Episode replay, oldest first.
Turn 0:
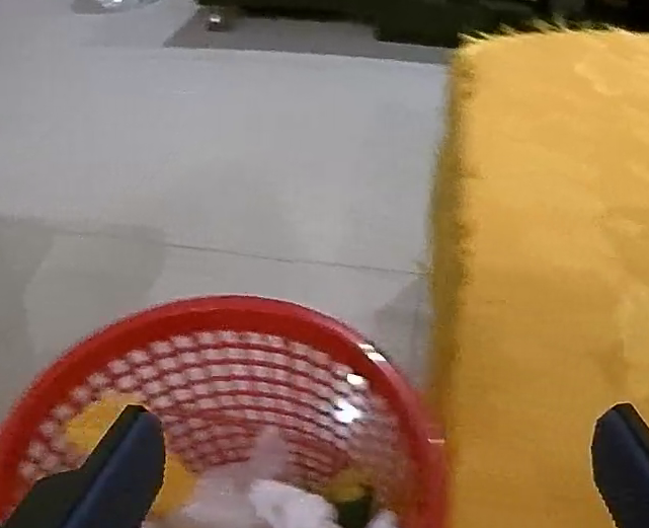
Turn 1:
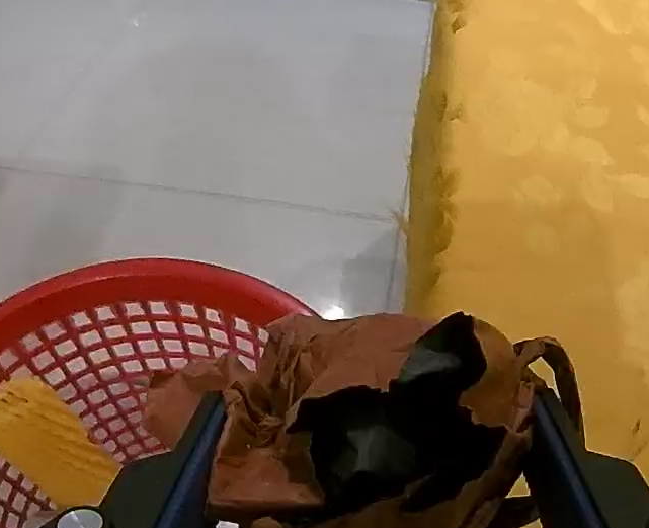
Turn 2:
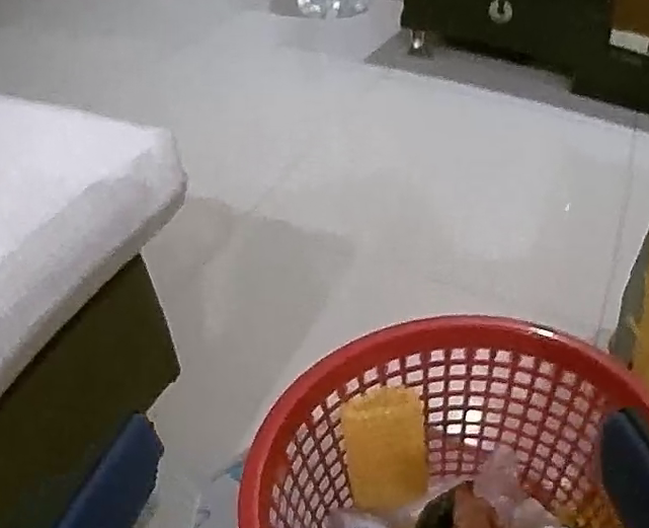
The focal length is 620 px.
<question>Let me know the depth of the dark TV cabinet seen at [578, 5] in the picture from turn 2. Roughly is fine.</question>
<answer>I'd say 48 in.</answer>
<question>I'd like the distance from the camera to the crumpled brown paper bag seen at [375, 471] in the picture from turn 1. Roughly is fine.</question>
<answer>Approximately 4 in.</answer>
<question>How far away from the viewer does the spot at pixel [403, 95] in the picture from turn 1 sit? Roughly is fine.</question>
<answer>39 in.</answer>
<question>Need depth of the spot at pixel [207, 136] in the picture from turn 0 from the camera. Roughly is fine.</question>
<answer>Depth: 45 in.</answer>
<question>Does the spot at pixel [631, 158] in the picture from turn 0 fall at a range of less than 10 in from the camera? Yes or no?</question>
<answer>No</answer>
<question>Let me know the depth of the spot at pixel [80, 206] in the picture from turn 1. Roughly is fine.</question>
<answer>33 in, roughly.</answer>
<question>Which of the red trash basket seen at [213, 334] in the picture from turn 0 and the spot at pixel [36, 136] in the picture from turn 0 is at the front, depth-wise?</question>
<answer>That would be the red trash basket seen at [213, 334] in the picture from turn 0.</answer>
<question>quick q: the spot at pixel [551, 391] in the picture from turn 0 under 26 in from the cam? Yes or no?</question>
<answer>Yes</answer>
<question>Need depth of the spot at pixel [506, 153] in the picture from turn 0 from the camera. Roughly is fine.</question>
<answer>Looks like 16 in.</answer>
